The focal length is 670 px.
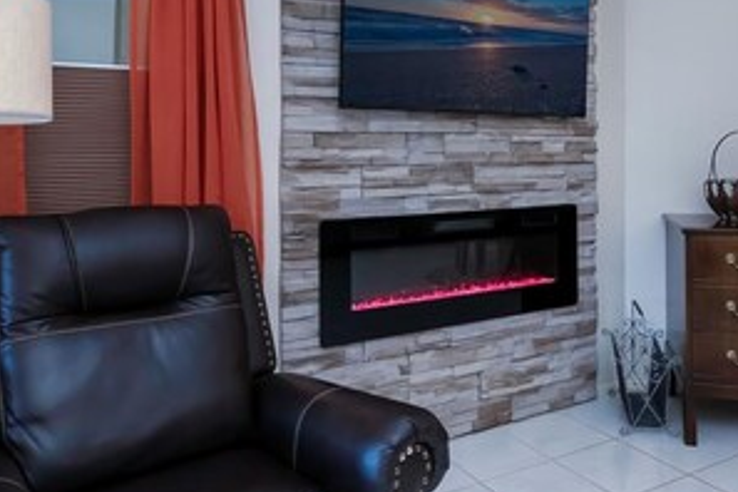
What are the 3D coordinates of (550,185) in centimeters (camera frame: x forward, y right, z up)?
(301, 83, 29)

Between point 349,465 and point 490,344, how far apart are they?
1524mm

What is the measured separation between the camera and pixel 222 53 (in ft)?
6.97

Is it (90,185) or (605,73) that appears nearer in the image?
(90,185)

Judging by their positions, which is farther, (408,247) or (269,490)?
(408,247)

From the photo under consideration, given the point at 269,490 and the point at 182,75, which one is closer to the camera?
the point at 269,490

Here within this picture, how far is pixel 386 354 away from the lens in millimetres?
2700

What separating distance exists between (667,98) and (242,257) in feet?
7.49

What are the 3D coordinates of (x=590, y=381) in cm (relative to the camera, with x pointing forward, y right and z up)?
(325, 105, -61)

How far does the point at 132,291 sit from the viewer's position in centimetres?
175

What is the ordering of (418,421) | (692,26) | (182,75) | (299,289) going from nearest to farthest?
(418,421)
(182,75)
(299,289)
(692,26)

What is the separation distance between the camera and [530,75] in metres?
2.82

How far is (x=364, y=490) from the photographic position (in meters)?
1.49

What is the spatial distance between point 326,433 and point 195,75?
3.86 feet

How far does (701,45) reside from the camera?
3.05 meters

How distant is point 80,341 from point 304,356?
1004 millimetres

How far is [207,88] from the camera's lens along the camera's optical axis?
2.12 m

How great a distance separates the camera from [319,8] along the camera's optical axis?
2379 millimetres

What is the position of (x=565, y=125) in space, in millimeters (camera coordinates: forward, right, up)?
(3016, 912, 567)

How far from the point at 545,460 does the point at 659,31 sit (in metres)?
2.04

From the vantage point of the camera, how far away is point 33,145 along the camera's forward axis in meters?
2.02

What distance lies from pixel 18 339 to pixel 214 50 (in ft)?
3.37

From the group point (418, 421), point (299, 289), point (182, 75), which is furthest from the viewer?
point (299, 289)
